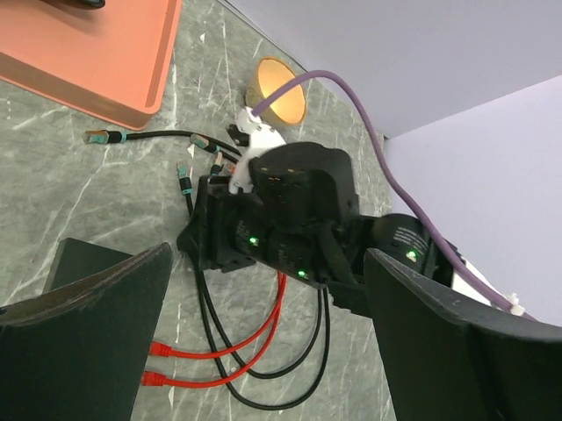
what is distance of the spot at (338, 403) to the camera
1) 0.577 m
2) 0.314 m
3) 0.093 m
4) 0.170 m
1) 0.577 m
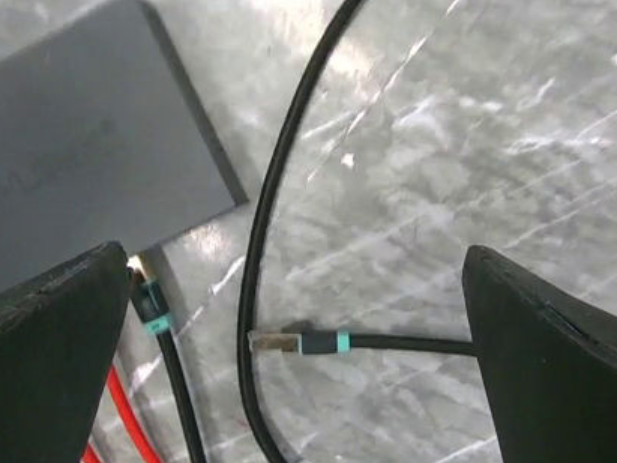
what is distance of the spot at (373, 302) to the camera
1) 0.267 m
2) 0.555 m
1) 0.267 m
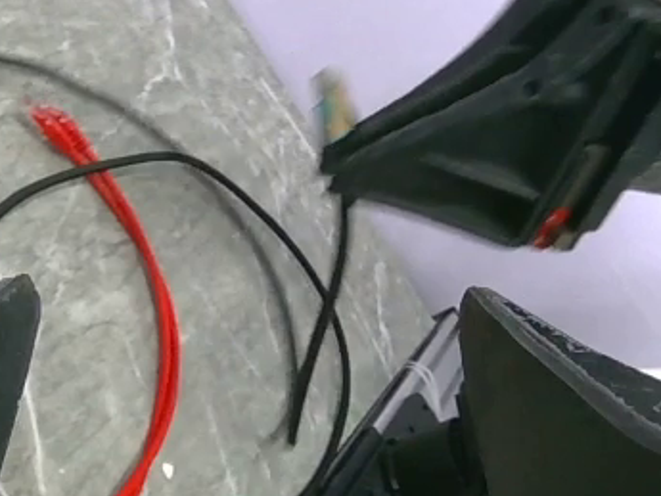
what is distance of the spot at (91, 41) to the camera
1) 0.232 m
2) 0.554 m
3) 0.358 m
2) 0.554 m
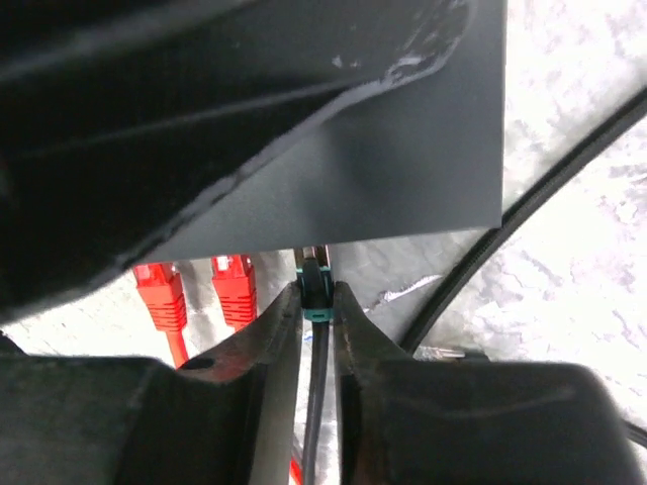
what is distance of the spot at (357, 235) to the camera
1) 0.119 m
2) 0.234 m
1) 0.119 m
